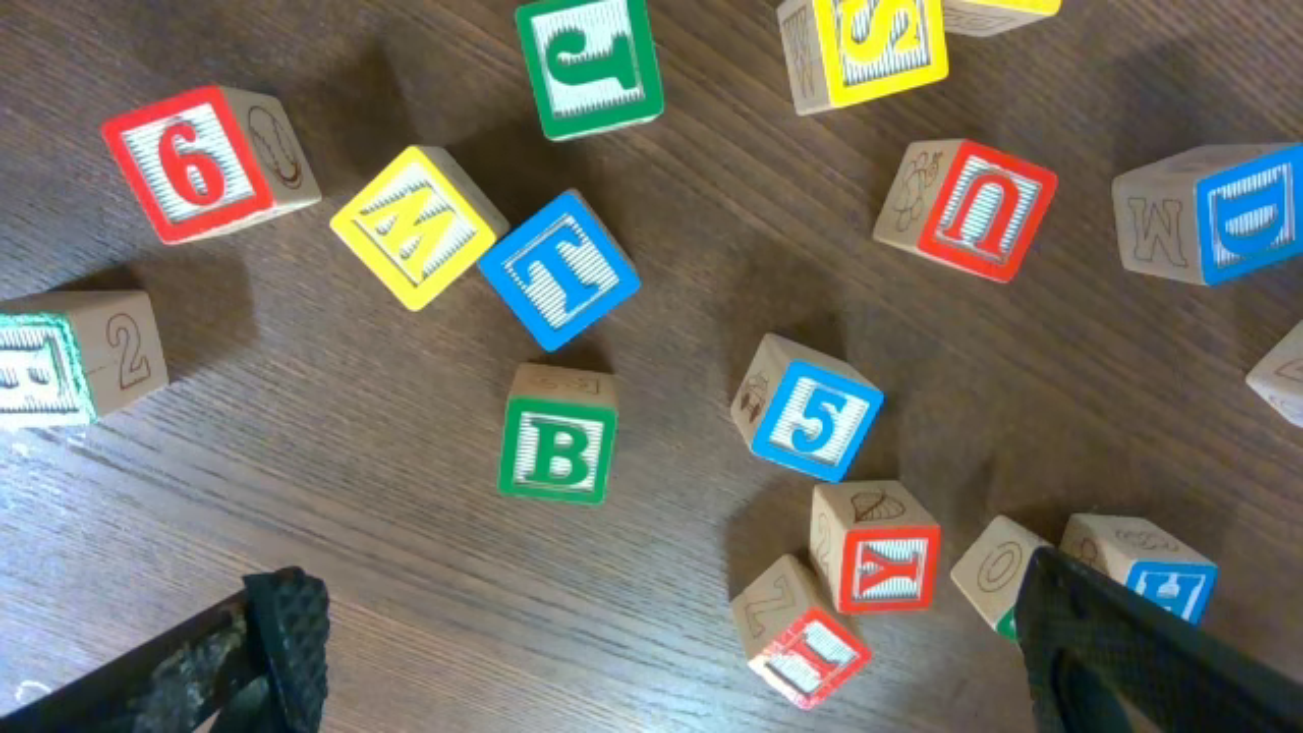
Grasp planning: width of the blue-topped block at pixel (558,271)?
3.1 cm
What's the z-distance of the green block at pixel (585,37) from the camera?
15.3 cm
